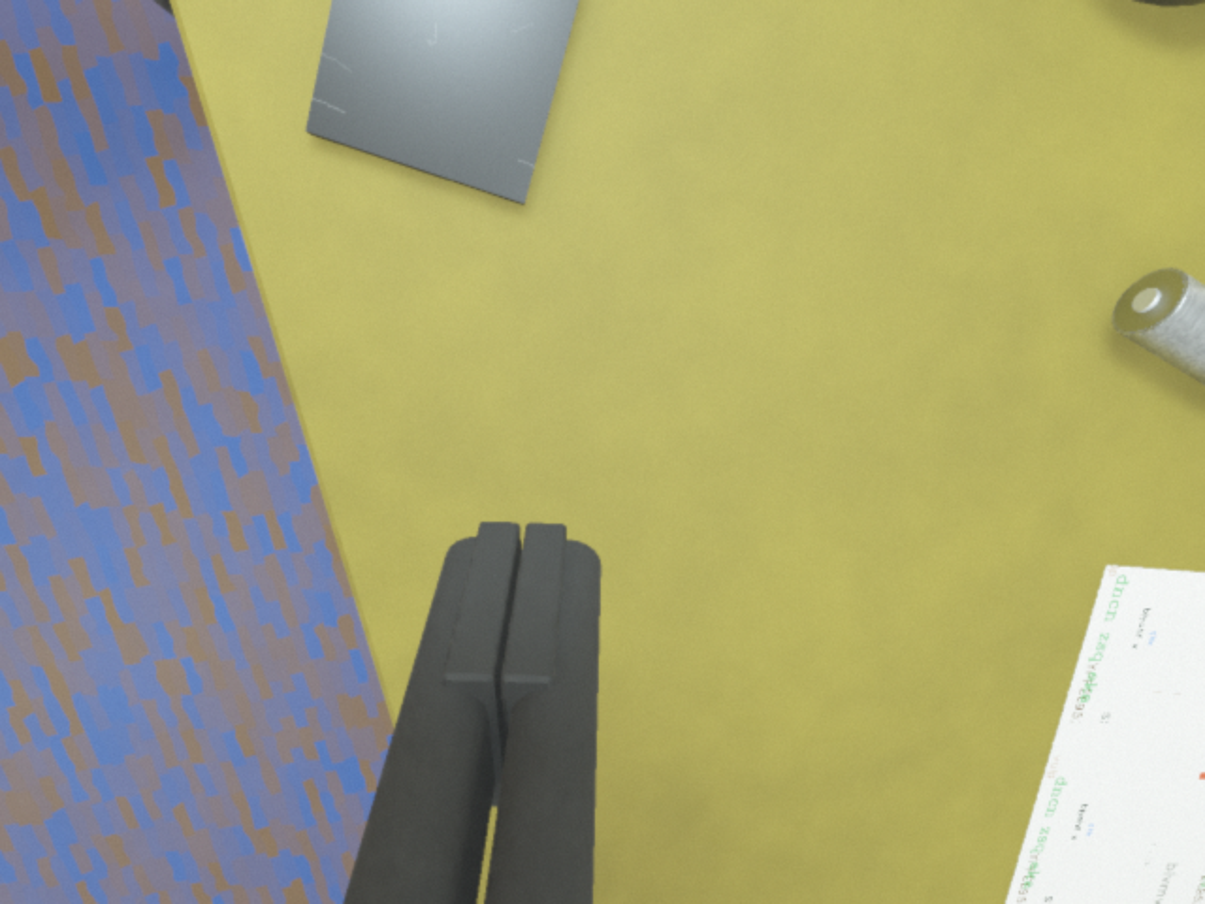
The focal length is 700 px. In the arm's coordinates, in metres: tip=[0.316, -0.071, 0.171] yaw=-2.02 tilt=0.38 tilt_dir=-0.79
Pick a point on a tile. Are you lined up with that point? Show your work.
Tile: pixel (443, 85)
Going straight down, the gripper lands at: (517, 437)
Error right in the image ≈ -0.018 m
Error up in the image ≈ 0.087 m
Image right, in the arm's axes = (cos(yaw), sin(yaw)) = (cos(-2.02), sin(-2.02)) = (-0.434, -0.901)
Image up, in the arm's axes = (-sin(yaw), cos(yaw)) = (0.901, -0.434)
Move = error right · image right + error up · image up = -0.018 · (-0.434, -0.901) + 0.087 · (0.901, -0.434) = (0.086, -0.022) m
New position = tip + move = (0.316, -0.071) + (0.086, -0.022) = (0.402, -0.093) m
Distance to move = √(0.086² + (-0.022)²) = 0.089 m
Lined up (within 0.02 m)? 0.089 ≥ 0.02, so no
